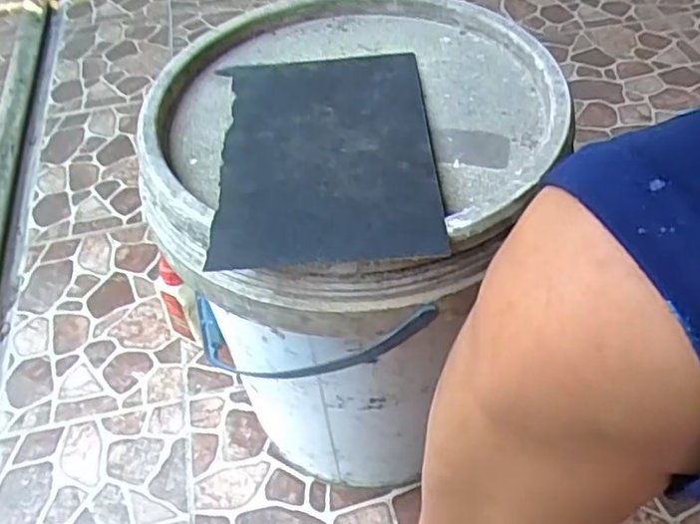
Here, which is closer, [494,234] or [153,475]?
[494,234]

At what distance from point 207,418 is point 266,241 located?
1.391 ft

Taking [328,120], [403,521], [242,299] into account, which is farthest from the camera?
[403,521]

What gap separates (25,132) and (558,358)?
1134mm

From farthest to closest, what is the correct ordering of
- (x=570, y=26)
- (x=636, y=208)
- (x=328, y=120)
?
1. (x=570, y=26)
2. (x=328, y=120)
3. (x=636, y=208)

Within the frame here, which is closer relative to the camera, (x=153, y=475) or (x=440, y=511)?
(x=440, y=511)

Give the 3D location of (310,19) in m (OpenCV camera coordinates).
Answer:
(-0.034, -0.208, 0.584)

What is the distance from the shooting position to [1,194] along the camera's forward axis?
1.06 meters

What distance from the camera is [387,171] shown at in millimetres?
428

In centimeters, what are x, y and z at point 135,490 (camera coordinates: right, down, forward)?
(-22.2, 23.6, 70.3)

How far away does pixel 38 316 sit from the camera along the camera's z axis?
0.87 metres

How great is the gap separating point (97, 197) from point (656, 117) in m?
0.86

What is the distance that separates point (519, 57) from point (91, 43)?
1.04m

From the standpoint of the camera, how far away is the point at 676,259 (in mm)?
180

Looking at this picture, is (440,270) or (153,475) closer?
(440,270)

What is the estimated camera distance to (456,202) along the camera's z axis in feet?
1.40

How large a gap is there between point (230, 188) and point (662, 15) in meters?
1.11

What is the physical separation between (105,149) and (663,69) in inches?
36.23

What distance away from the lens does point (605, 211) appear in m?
0.19

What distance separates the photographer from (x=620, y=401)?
0.20 m

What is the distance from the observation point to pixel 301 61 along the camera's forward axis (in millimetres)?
541

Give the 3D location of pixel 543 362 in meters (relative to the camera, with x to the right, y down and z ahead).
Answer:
(0.061, 0.031, 0.213)

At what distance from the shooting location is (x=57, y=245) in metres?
0.95
